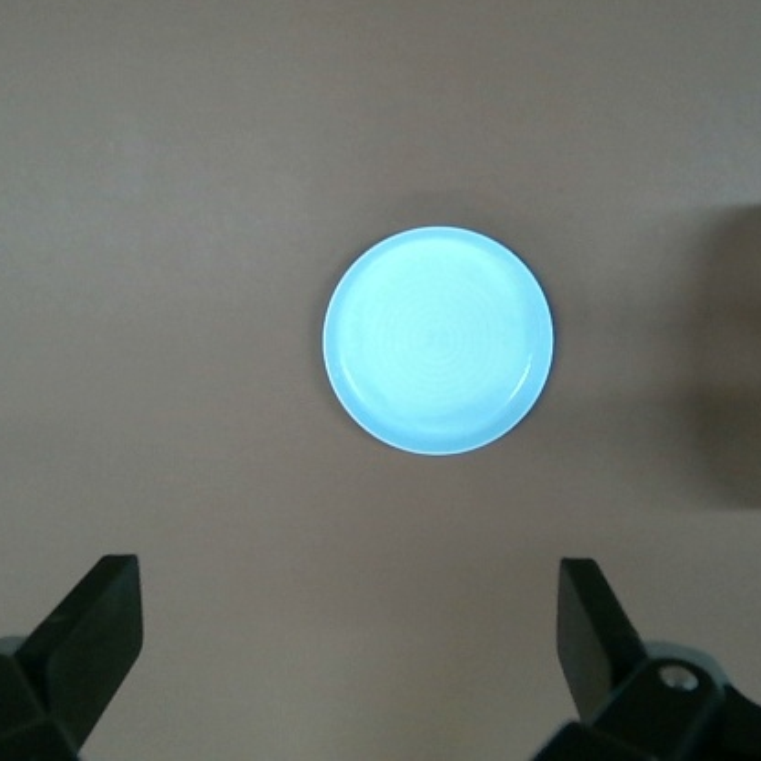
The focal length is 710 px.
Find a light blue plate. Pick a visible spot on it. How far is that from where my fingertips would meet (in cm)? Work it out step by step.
Where the fingertips would meet: pixel (349, 597), depth ≈ 16.4 cm
Light blue plate: pixel (438, 332), depth ≈ 58.6 cm
Forward = object depth − fingertip depth = 58.6 − 16.4 = 42.2 cm
Right of the fingertips ≈ 4.7 cm
Down from the fingertips ≈ -6.0 cm
Total distance = √(forward² + right² + down²) = √(42.2² + 4.7² + (-6.0)²) = 42.9 cm
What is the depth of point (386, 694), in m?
0.626
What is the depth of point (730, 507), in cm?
60.3
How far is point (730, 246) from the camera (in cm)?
57.9
